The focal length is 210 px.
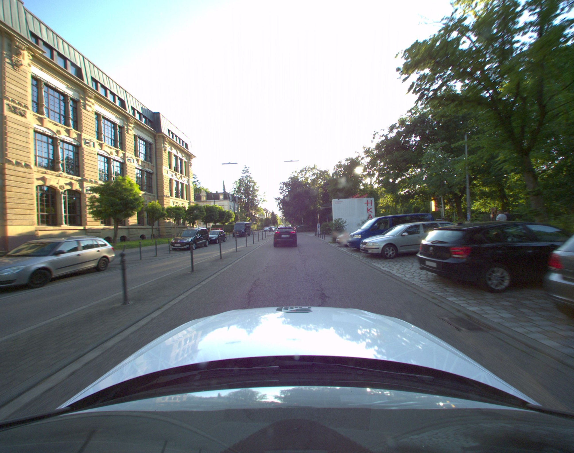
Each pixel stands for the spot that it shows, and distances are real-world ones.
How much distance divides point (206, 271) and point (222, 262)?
174 cm

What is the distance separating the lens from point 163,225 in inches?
1329

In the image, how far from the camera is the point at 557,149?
39.7ft

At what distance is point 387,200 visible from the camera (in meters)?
54.6

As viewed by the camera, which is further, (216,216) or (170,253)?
(216,216)

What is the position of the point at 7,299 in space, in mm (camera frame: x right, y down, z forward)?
(-7423, 1924, 5615)

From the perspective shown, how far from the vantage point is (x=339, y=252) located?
12.3 m

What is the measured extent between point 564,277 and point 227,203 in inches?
2796

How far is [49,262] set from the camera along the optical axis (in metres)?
7.15

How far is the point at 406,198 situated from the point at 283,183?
31577 mm

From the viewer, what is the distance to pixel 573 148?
1108 centimetres

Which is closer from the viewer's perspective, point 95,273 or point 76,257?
point 76,257

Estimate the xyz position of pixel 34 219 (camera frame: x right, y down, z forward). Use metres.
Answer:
(-20.48, -0.44, 17.16)

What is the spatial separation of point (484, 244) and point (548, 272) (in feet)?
4.88

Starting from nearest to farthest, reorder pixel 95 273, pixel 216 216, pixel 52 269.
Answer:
pixel 52 269, pixel 95 273, pixel 216 216

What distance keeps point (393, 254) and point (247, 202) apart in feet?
241

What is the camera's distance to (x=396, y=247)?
30.8 ft

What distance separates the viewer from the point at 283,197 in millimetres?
51088

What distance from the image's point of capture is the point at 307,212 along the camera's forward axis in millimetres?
61723

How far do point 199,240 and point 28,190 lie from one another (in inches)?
526

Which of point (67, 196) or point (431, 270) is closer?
point (431, 270)

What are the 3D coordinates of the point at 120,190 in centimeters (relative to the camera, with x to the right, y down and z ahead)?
(-1406, -281, 1770)

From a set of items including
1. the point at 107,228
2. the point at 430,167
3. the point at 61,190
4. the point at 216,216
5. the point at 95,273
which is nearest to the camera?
the point at 95,273
